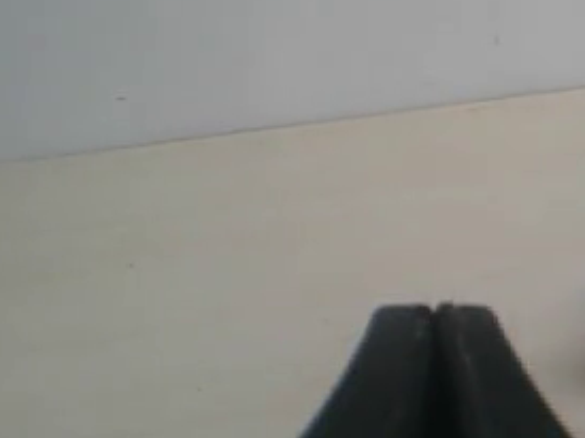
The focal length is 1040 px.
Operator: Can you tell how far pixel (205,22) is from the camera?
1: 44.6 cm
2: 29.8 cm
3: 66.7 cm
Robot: 3
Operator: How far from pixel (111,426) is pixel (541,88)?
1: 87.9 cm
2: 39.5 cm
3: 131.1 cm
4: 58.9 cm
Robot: 2
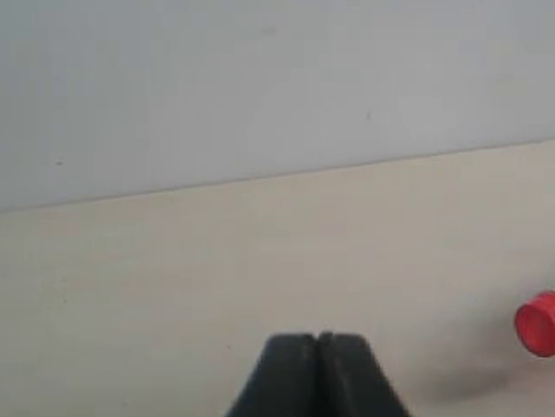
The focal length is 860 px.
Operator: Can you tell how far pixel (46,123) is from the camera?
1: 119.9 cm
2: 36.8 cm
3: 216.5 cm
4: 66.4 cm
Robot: 4
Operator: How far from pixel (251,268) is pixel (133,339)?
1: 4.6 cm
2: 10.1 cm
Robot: 2
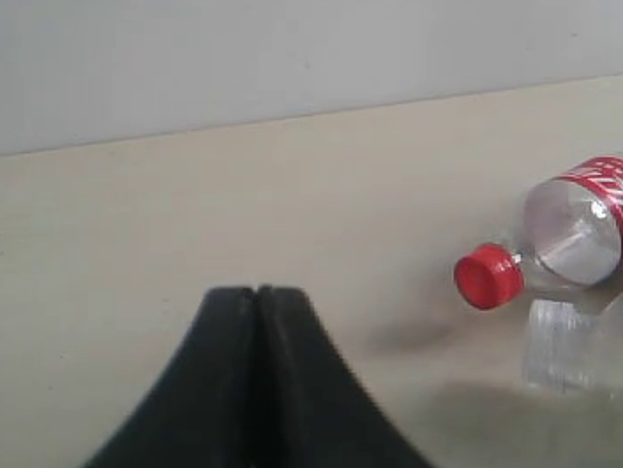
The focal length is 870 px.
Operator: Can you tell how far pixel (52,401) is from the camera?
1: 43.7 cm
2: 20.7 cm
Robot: 1
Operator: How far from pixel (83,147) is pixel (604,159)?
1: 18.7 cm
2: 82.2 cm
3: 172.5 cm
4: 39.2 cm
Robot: 4
